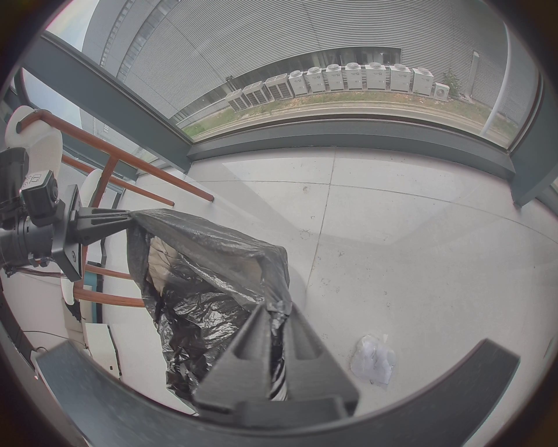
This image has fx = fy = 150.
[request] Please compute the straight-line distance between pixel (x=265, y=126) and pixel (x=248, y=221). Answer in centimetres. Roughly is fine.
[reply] Around 37 centimetres.
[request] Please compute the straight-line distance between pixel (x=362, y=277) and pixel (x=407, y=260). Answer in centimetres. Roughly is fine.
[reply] Around 11 centimetres.
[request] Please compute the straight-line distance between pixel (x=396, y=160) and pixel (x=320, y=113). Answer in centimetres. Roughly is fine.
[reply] Around 27 centimetres.
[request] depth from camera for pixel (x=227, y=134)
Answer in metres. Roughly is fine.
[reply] Around 0.60 metres.
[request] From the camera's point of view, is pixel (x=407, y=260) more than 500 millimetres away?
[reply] no
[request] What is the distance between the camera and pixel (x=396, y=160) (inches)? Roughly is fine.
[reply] Approximately 13 inches.
